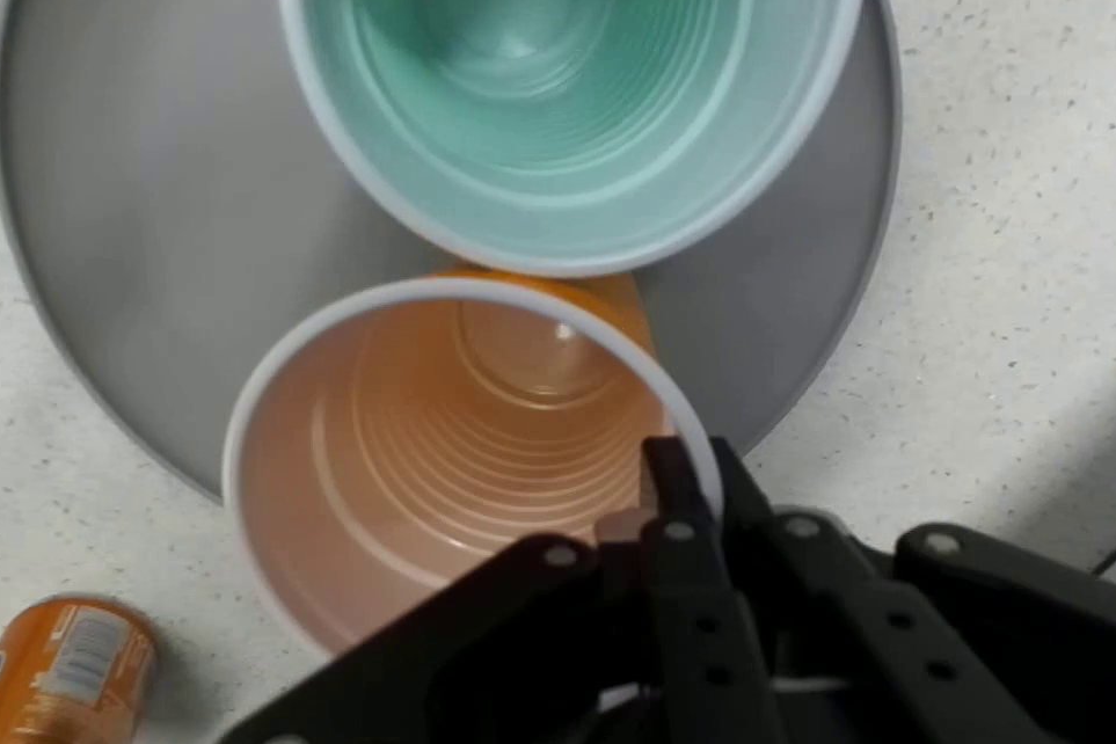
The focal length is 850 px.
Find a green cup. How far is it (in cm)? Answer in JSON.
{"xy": [562, 126], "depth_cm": 22.7}
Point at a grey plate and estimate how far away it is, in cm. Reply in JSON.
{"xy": [191, 219], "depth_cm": 25.6}
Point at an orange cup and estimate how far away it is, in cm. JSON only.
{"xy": [516, 399], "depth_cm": 24.3}
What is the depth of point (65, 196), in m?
0.245
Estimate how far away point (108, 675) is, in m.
0.300
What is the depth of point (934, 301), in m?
0.310
